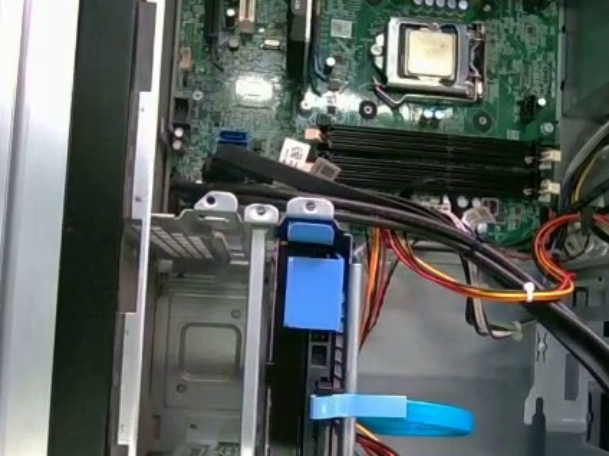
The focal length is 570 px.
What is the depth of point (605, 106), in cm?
36.1
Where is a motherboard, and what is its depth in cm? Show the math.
Location: (408, 65)
Edges: (175, 90), (556, 98)
Apparent size = √((556 - 175)² + (98 - 90)²) = 381 px
True size ≈ 24.4 cm
Distance = focal length · true size / apparent size = 570 · 24.4 / 381 = 36.5 cm
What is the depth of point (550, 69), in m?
0.370
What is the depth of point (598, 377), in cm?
25.9
